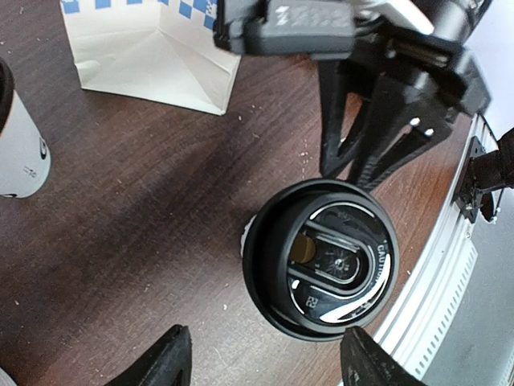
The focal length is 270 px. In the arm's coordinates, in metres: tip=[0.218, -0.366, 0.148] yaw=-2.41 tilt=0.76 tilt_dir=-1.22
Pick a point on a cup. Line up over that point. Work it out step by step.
Cup: pixel (29, 172)
Where the gripper would land: (213, 302)
Gap right in the picture ≈ -0.162 m
Gap up in the picture ≈ 0.088 m
Picture right, in the arm's axes = (cos(yaw), sin(yaw)) = (cos(-2.41), sin(-2.41)) = (-0.744, -0.668)
Picture up, in the arm's axes = (-sin(yaw), cos(yaw)) = (0.668, -0.744)
Move = gap right * picture right + gap up * picture up = -0.162 * (-0.744, -0.668) + 0.088 * (0.668, -0.744) = (0.179, 0.043) m
New position = tip + move = (0.218, -0.366) + (0.179, 0.043) = (0.397, -0.323) m
Distance to move = sqrt(0.179^2 + 0.043^2) = 0.184 m
Lined up before moving (within 0.02 m)? 0.184 >= 0.02, so no
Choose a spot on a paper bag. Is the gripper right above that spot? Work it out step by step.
Paper bag: pixel (150, 50)
Where the gripper would land: (213, 302)
Gap right in the picture ≈ -0.078 m
Gap up in the picture ≈ 0.200 m
Picture right, in the arm's axes = (cos(yaw), sin(yaw)) = (cos(-2.41), sin(-2.41)) = (-0.744, -0.668)
Picture up, in the arm's axes = (-sin(yaw), cos(yaw)) = (0.668, -0.744)
Move = gap right * picture right + gap up * picture up = -0.078 * (-0.744, -0.668) + 0.200 * (0.668, -0.744) = (0.192, -0.097) m
New position = tip + move = (0.218, -0.366) + (0.192, -0.097) = (0.410, -0.463) m
Distance to move = sqrt(0.192^2 + (-0.097)^2) = 0.215 m
Lined up (within 0.02 m)? 0.215 >= 0.02, so no
